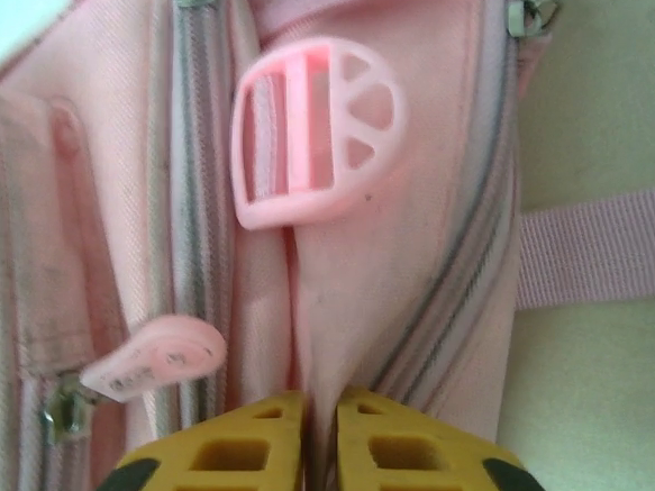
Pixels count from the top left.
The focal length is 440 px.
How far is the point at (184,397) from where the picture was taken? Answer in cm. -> 8.9 centimeters.
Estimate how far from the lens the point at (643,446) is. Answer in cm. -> 10.6 centimeters.
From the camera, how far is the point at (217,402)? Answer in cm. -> 9.1 centimeters.
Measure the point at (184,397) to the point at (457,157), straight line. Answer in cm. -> 7.7 centimeters.
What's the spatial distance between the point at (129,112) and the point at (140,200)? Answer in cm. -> 2.1 centimeters.
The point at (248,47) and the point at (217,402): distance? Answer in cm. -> 7.6 centimeters.
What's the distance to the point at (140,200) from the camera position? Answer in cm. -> 9.4 centimeters.
